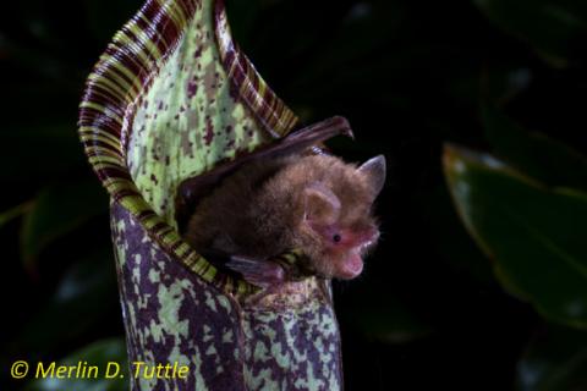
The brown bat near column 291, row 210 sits 0.242 m from the camera.
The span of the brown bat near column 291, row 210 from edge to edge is 0.025 m.
